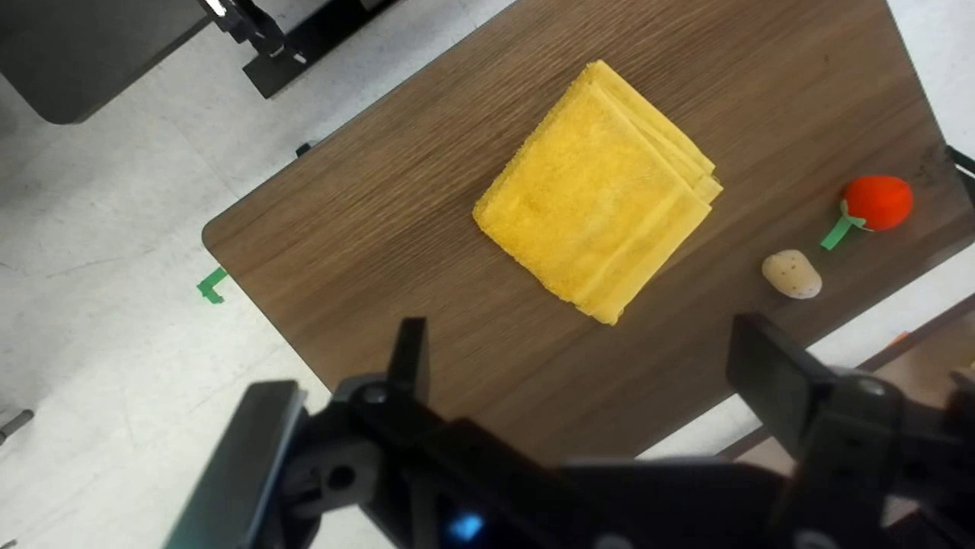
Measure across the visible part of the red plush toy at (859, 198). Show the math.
Real size ≈ 5.0 cm
Endpoints: (853, 180), (870, 230)
Apparent size = √((870 − 853)² + (230 − 180)²) = 53 px
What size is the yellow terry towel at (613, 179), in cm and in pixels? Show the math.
Real size ≈ 18.1 cm
Endpoints: (533, 273), (666, 118)
Apparent size = √((666 − 533)² + (273 − 118)²) = 204 px
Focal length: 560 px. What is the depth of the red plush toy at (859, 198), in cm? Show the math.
Depth = focal length × real size ÷ apparent size = 560 × 5.0 ÷ 53 = 52.8 cm
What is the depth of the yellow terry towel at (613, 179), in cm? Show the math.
Depth = focal length × real size ÷ apparent size = 560 × 18.1 ÷ 204 = 49.7 cm
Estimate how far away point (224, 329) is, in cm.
124.0
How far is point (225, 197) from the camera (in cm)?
116.1
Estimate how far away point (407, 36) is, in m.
1.104
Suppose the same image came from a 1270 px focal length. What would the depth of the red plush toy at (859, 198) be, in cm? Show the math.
Depth = focal length × real size ÷ apparent size = 1270 × 5.0 ÷ 53 = 119.8 cm
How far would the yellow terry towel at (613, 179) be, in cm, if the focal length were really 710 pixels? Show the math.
Depth = focal length × real size ÷ apparent size = 710 × 18.1 ÷ 204 = 63.0 cm
